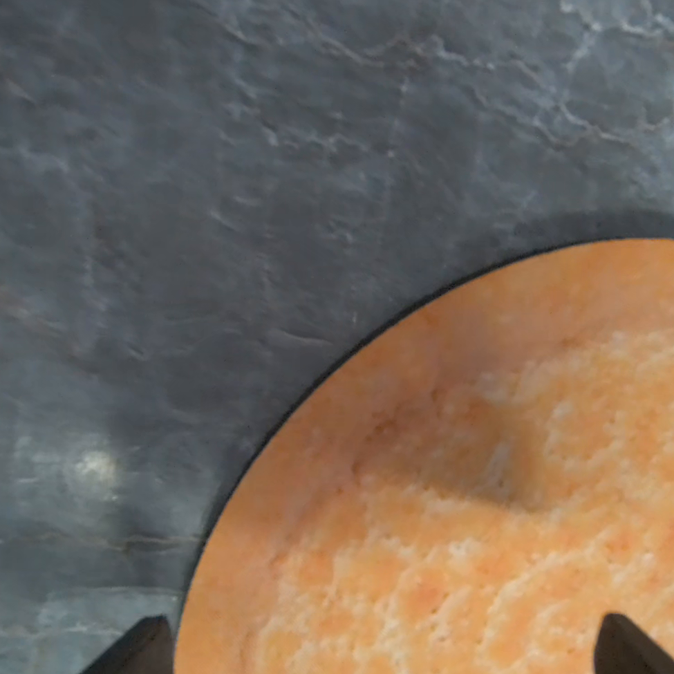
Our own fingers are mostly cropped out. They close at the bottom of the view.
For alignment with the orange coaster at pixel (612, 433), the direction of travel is right.
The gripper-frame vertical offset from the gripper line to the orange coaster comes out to 2.8cm up.
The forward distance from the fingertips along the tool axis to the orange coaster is 3.0cm.
